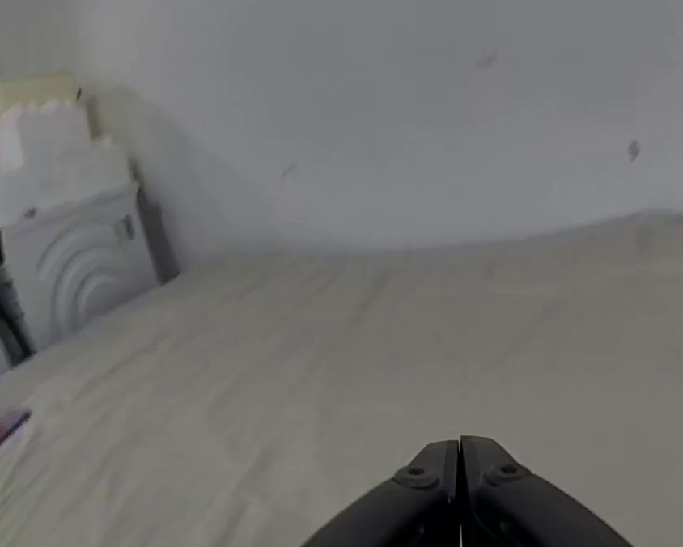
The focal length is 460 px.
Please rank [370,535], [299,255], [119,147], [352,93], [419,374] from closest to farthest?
[370,535]
[419,374]
[352,93]
[299,255]
[119,147]

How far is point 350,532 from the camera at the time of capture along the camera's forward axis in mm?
72

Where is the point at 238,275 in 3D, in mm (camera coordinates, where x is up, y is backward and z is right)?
(-8, -1303, -294)

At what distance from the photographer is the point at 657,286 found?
0.576m

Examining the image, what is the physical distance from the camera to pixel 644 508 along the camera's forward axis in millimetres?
274

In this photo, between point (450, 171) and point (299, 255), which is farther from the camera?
point (299, 255)

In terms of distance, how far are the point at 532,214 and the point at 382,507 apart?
113.7 centimetres

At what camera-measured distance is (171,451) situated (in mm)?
543

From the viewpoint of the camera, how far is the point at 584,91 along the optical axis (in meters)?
0.932

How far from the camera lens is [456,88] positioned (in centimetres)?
107.0

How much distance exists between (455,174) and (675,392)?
871 millimetres

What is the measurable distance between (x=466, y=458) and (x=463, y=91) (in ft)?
3.689

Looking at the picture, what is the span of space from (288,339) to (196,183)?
38.16 inches

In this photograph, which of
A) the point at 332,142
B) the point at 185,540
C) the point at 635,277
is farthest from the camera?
the point at 332,142

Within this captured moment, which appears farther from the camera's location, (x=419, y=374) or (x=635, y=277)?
(x=635, y=277)

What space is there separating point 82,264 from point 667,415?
1.483 metres

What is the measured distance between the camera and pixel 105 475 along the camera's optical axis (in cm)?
51.8

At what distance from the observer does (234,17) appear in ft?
4.193

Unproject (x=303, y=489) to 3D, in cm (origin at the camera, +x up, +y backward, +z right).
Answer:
(-21.2, -43.0, -4.7)

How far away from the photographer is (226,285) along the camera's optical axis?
1.223m

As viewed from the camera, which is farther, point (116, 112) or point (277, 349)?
point (116, 112)

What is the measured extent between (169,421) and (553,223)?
3.176ft

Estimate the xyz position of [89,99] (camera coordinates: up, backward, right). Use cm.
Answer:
(66.8, -167.4, -108.0)
